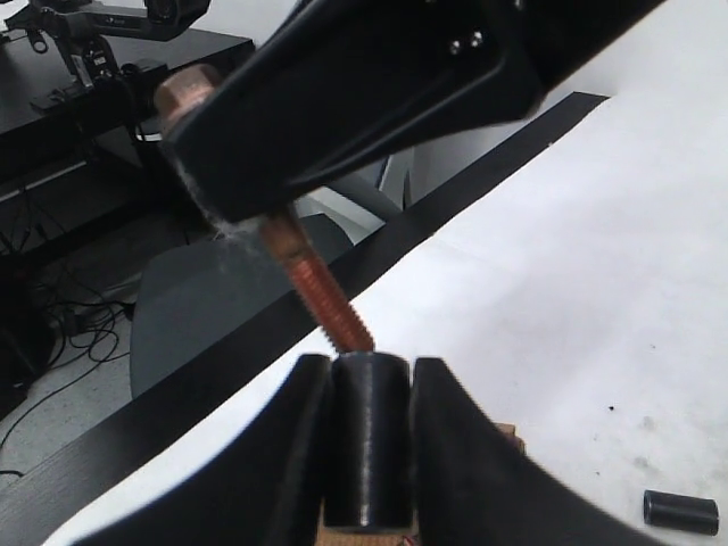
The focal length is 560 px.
How far off is the black sleeve seen at (366,449) from whoever took this picture?
(A) 14.7 cm
(B) 10.5 cm
B

From the viewpoint of this shot, is the bolt seen at (313,279) under 30 cm away?
(A) Yes
(B) No
A

How much farther into the scene does the point at (171,197) lie than the point at (149,99)?
(A) 45.0 cm
(B) 76.6 cm
B

